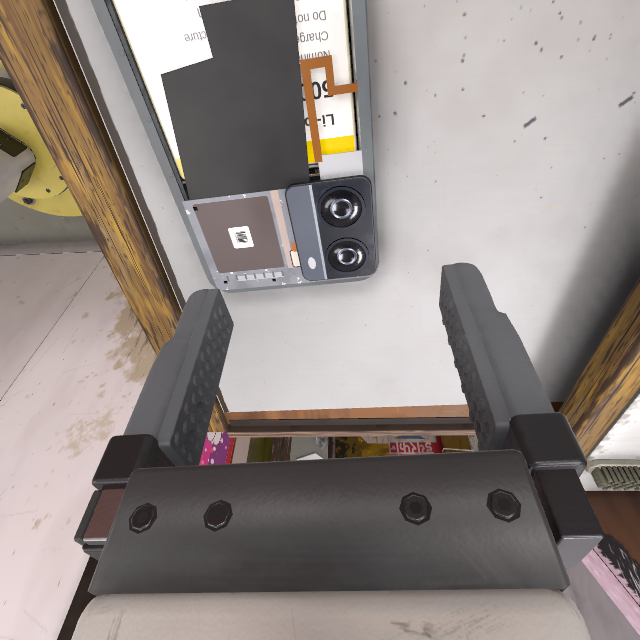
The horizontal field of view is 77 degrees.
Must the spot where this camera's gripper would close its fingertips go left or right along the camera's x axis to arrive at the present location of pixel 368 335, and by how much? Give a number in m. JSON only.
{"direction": "right", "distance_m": 0.022}

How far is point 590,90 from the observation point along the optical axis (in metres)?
0.127

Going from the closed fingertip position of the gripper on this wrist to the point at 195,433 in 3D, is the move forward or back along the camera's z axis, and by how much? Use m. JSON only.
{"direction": "back", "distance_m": 0.030}

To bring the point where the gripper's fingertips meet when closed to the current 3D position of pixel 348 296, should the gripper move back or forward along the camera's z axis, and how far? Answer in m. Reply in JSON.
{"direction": "forward", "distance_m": 0.059}

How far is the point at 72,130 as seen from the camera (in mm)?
138

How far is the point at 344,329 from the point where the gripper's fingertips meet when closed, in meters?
0.076

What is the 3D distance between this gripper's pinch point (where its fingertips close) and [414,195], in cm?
5.6

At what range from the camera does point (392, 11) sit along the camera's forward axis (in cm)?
11.5

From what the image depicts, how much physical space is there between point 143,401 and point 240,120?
9.1 centimetres

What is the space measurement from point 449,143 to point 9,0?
138mm

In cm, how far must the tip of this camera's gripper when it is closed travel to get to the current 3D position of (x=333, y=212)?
3.6

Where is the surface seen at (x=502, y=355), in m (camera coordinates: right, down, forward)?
(0.042, 0.008, 0.092)

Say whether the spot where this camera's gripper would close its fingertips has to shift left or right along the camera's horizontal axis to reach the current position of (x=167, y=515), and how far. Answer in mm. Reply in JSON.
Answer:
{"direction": "left", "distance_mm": 29}

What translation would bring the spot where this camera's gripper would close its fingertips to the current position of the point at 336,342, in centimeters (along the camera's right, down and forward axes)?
(0.5, 2.0, 8.1)

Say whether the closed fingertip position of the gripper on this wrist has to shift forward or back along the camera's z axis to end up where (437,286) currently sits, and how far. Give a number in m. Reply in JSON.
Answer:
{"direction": "forward", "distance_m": 0.053}

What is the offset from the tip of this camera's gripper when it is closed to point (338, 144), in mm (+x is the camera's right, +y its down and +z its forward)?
(3, -51, 3)

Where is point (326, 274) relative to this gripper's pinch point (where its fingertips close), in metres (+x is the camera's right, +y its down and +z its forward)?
(-0.001, -0.011, 0.037)

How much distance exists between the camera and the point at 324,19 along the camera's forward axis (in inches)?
4.35

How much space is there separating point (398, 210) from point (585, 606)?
9.234 feet

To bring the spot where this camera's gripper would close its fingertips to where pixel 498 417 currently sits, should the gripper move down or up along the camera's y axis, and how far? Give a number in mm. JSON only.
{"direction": "down", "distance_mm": 28}
